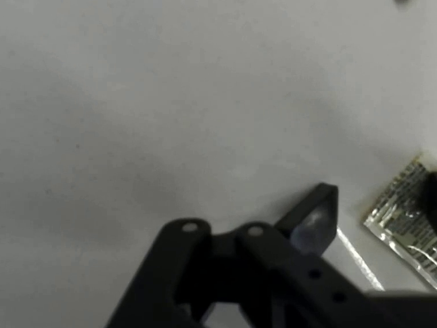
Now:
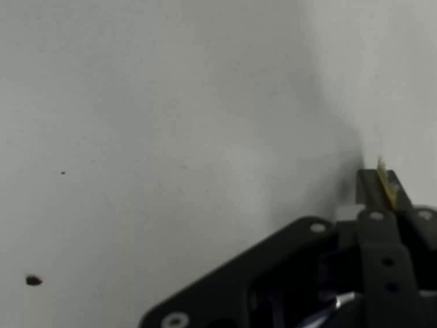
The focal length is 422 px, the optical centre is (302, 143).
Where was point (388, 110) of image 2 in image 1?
[436, 137]
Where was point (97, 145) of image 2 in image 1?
hidden
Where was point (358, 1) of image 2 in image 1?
[384, 45]
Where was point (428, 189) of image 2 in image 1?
out of view
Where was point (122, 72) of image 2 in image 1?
[159, 210]
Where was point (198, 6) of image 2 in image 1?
[220, 114]
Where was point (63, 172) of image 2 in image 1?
hidden
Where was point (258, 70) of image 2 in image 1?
[301, 152]
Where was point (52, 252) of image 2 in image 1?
out of view
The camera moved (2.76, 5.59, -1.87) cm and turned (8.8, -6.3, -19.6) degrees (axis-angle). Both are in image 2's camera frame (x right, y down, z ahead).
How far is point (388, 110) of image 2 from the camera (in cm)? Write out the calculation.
In image 1: (436, 137)
Lens distortion: small
With the camera's turn undone = (436, 137) rotated by (-8.8, 6.3, 19.6) degrees = (474, 259)
Disparity in y = 259 − 110 = 149 px
Pixels from centre = 259 − 143 = 116 px
Depth = (focal length × move down − pixels from centre × move ahead) / disparity = (422 × 5.59 − 116 × (-1.87)) / 149 = (2358.98 − (-216.92)) / 149 = 2575.9 / 149 = 17.3 cm
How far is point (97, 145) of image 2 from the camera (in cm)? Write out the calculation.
In image 1: hidden, so can't triangulate
Depth by eye ≈ 16.7 cm
